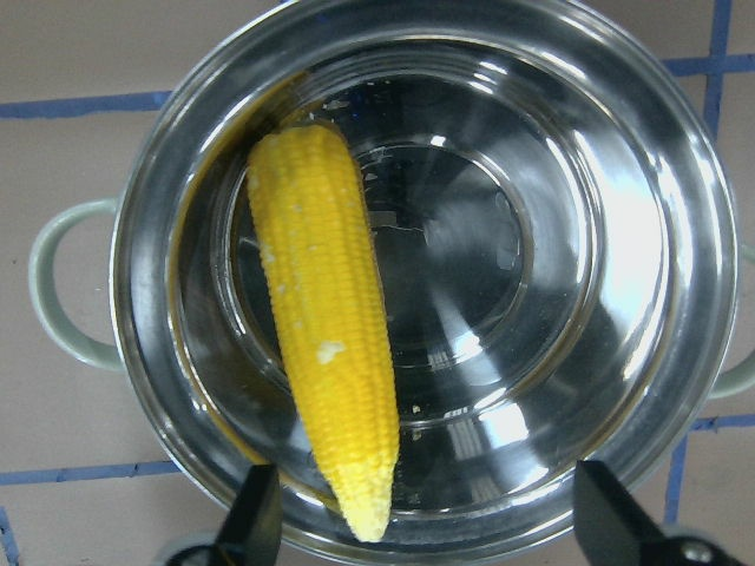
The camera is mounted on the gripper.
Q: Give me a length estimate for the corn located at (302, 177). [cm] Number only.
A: 16.7
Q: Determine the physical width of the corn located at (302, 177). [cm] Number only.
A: 4.2
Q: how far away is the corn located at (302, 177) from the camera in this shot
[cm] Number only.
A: 20.8
